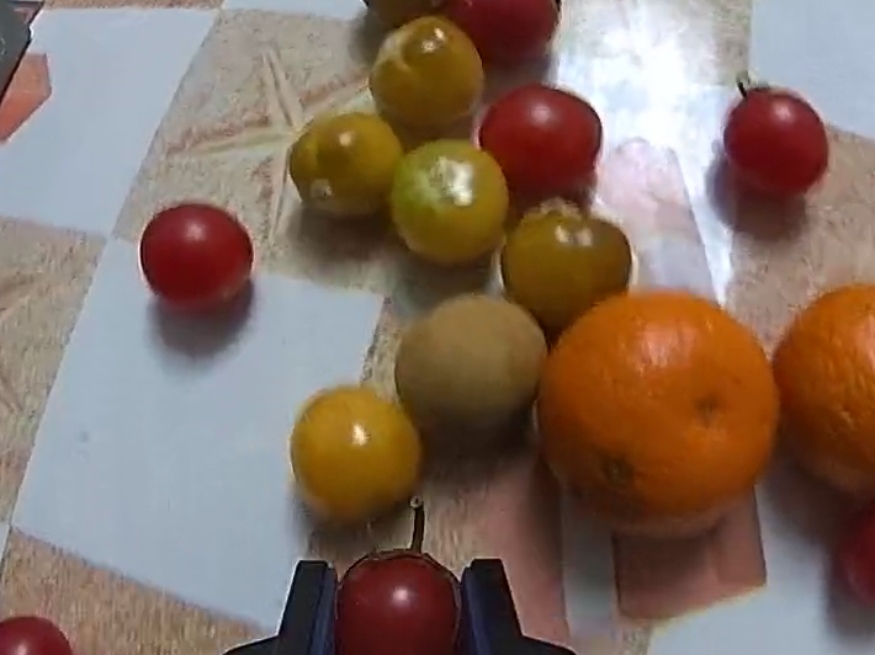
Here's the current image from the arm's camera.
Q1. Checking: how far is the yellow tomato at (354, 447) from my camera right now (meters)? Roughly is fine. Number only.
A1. 0.12

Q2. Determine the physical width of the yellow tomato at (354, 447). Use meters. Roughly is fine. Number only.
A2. 0.02

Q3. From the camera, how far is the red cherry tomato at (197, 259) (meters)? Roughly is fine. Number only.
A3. 0.14

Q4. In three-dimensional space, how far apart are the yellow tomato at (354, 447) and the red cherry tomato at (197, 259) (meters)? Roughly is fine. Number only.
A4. 0.05

